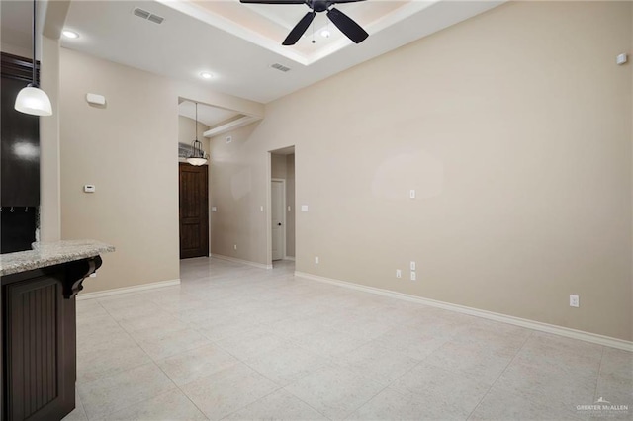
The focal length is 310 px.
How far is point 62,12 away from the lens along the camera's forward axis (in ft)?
9.20

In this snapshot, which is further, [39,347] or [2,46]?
[2,46]

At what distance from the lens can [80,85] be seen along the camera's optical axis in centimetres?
447

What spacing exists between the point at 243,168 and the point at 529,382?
6495 millimetres

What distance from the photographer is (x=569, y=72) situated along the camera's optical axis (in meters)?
3.09

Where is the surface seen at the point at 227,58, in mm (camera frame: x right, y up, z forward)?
(-1340, 2298, 4672)

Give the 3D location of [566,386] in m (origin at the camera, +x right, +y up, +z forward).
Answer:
(1.81, -1.28, 2.24)

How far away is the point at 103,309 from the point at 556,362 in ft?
16.3

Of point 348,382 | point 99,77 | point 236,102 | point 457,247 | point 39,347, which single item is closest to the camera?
point 39,347

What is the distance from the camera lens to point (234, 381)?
91.2 inches

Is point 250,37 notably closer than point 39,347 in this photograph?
No

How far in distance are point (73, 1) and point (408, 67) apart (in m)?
4.08

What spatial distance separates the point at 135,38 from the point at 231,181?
13.2 feet

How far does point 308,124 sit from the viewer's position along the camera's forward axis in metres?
5.84

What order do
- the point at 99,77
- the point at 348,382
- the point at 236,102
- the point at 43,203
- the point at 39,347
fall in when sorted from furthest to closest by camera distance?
1. the point at 236,102
2. the point at 99,77
3. the point at 43,203
4. the point at 348,382
5. the point at 39,347

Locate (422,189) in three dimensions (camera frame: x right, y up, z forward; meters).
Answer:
(1.44, 0.29, 4.19)

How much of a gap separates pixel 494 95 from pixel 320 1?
2.20 m

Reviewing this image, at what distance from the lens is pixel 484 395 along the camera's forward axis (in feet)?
7.02

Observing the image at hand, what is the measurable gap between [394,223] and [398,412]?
284cm

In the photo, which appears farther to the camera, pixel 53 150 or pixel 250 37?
pixel 250 37

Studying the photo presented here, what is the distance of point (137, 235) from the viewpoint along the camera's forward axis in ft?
16.4

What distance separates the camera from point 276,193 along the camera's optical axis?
301 inches

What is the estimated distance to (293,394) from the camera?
2.15 m
